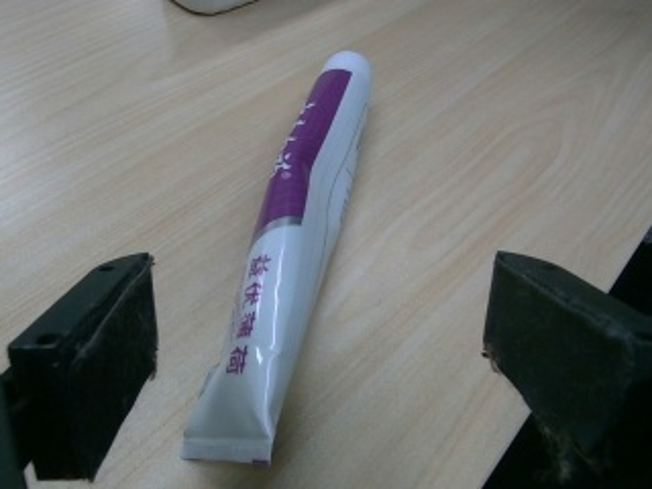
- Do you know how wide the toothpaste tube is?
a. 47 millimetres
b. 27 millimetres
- b. 27 millimetres
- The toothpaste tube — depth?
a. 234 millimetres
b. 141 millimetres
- b. 141 millimetres
